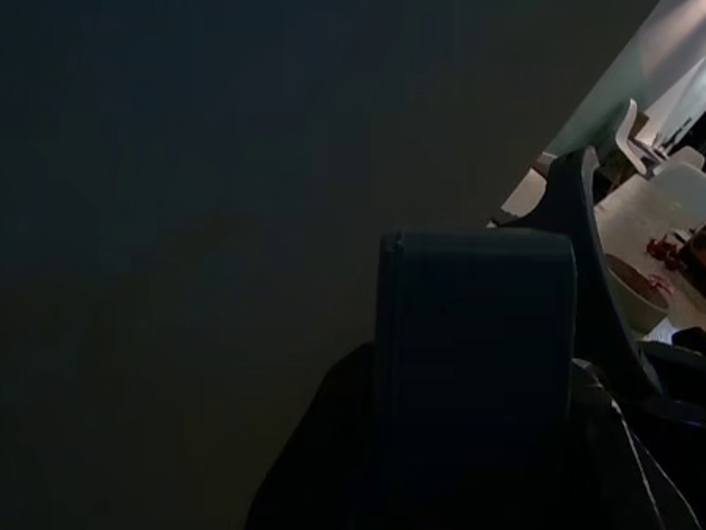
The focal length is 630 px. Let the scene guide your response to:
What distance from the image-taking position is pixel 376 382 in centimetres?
8.2

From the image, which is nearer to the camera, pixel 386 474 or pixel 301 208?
pixel 386 474

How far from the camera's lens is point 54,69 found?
0.204m

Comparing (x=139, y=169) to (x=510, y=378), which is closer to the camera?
(x=510, y=378)

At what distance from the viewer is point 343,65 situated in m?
0.288

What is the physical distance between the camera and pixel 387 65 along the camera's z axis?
0.308m

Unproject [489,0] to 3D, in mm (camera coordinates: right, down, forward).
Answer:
(72, -138, 327)

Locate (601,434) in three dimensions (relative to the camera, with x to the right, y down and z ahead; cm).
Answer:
(3.1, 2.1, 7.5)

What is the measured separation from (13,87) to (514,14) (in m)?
0.263

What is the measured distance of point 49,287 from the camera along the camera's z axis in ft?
0.875

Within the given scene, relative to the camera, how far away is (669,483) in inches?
2.66

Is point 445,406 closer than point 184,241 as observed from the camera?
Yes

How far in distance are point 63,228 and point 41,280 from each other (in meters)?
0.027

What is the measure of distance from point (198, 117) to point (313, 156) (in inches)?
3.11

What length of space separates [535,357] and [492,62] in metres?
0.332

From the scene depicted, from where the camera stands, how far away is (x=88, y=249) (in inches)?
10.48

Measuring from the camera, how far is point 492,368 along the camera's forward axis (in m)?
0.079

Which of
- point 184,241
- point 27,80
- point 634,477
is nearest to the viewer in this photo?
point 634,477

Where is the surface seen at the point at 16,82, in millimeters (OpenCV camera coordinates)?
(-102, -55, 200)

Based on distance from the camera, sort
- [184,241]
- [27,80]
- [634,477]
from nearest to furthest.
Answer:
[634,477]
[27,80]
[184,241]

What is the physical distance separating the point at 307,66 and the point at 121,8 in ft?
0.289

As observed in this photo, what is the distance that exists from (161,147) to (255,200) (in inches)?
2.73

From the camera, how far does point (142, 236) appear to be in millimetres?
281
